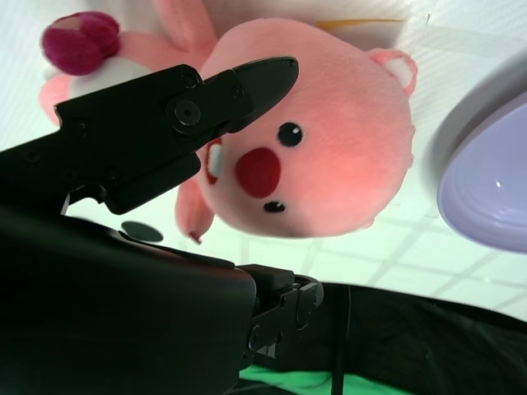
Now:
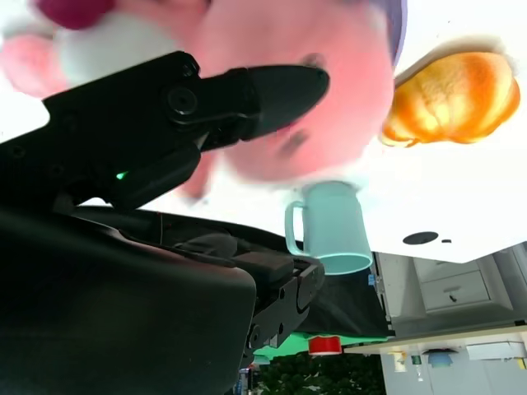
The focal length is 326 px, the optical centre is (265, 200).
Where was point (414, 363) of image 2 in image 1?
out of view
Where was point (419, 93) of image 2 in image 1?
out of view
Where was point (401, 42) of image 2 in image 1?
out of view
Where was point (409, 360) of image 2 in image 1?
out of view
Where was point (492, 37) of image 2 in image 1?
out of view
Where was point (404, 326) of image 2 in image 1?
out of view
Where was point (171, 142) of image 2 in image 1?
on the gripper
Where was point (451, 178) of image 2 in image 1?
out of view
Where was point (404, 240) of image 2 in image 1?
out of view
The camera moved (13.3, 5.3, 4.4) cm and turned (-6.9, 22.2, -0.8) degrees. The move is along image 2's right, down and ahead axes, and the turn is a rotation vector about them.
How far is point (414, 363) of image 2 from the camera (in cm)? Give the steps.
Same point in image 1: out of view, so can't triangulate
Depth ~ 196.6 cm
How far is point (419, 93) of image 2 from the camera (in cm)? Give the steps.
Same point in image 1: out of view, so can't triangulate
Depth ~ 23.7 cm
